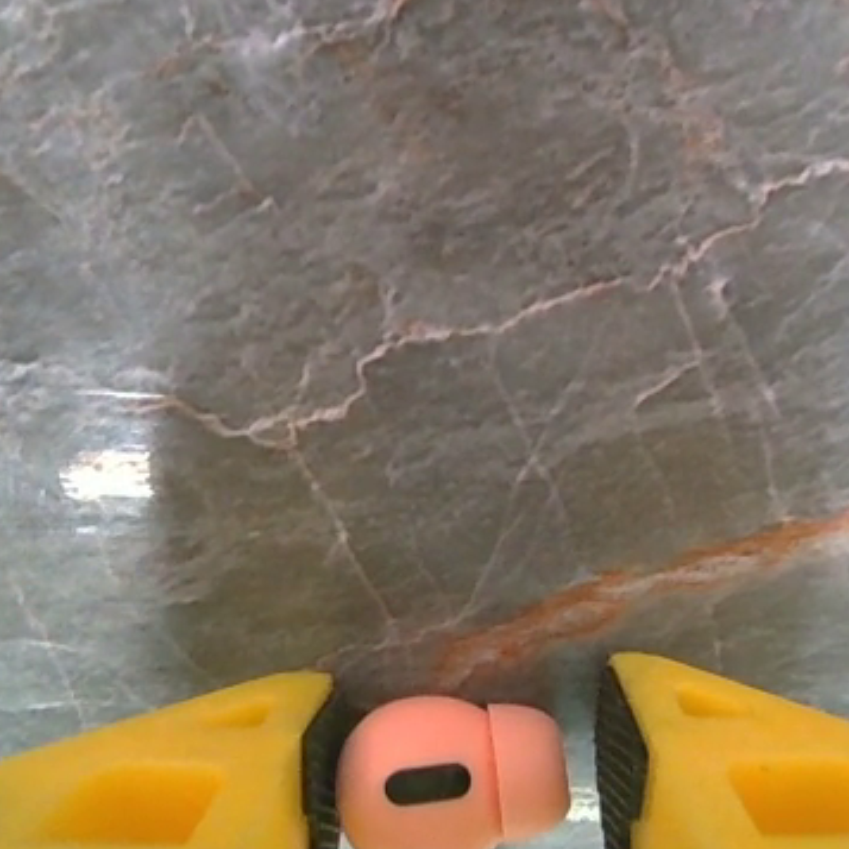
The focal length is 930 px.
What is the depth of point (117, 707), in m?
0.093
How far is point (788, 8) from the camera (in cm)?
6.8
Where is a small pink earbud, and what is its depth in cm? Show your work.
Position in the image: (445, 778)
Edge pixels: (341, 812), (564, 812)
Apparent size = 564 − 341 = 223 px
Actual size ≈ 2.1 cm
Distance from the camera = focal length × actual size ÷ apparent size = 930 × 2.1 ÷ 223 = 8.8 cm
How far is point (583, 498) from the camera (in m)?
0.083
